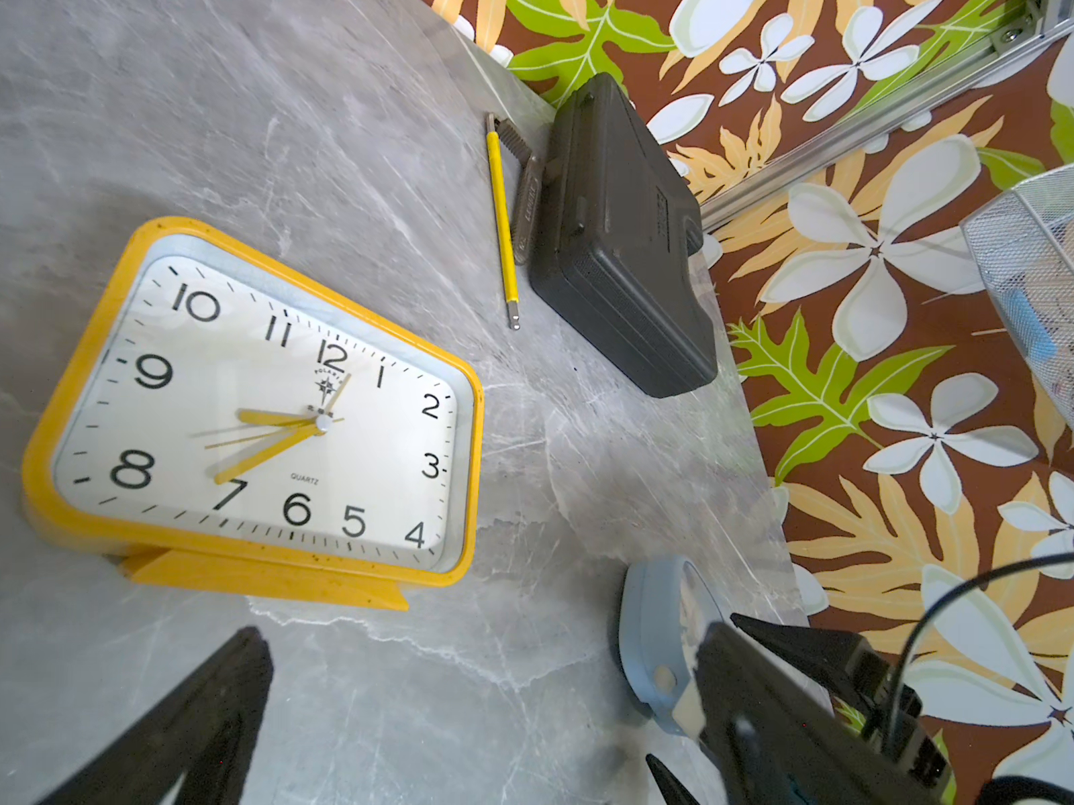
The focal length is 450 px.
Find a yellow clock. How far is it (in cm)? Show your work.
Pixel: (254, 448)
Opposite edges: (73, 356), (472, 553)
Size in pixels = sqrt((472 - 73)**2 + (553 - 356)**2) = 445 px
Physical size ~ 14.5 cm
Distance from the camera = focal length * physical size / size in pixels = 450 * 14.5 / 445 = 14.7 cm
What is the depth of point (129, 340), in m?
0.140
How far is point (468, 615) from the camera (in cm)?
23.2
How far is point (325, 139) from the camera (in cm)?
25.2
